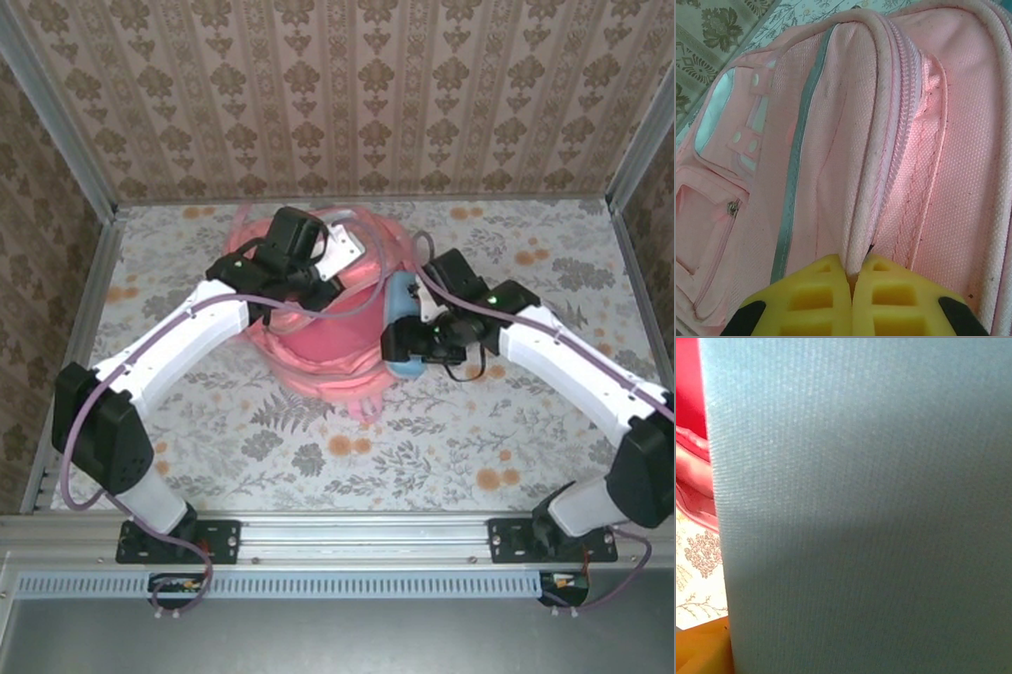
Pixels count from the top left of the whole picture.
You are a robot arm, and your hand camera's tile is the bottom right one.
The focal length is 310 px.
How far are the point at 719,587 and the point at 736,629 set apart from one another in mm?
315

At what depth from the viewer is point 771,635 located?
6.0 cm

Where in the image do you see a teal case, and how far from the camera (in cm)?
(899, 501), 5.0 cm

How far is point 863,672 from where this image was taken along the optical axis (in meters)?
0.06

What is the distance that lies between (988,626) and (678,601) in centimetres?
41.8

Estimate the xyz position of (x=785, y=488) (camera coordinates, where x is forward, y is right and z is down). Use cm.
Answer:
(5.1, -1.0, -0.3)

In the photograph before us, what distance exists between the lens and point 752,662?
0.06 meters

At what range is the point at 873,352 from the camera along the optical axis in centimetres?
4.4

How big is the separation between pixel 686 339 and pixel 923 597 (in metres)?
0.22

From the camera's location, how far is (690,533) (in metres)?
0.36

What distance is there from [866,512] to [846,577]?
1.3 cm

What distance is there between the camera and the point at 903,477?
0.160 ft

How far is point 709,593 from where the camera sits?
35.8cm

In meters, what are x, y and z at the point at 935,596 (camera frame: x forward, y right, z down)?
(0.054, 0.016, 0.016)

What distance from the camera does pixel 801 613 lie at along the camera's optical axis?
0.06m
